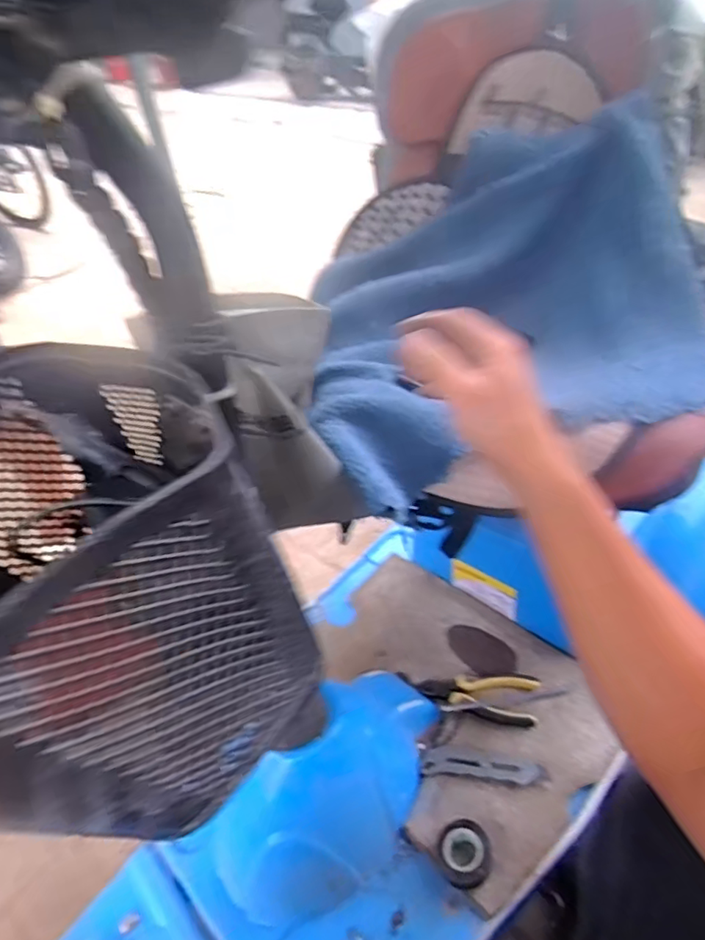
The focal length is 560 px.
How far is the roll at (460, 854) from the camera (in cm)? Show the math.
Edge pixels: (463, 819), (463, 890)
Actual span ≈ 7.5 cm
Span in the image = 890 − 819 = 71 px
Distance = focal length × actual span ÷ span in the image = 560 × 7.5 ÷ 71 = 59.2 cm
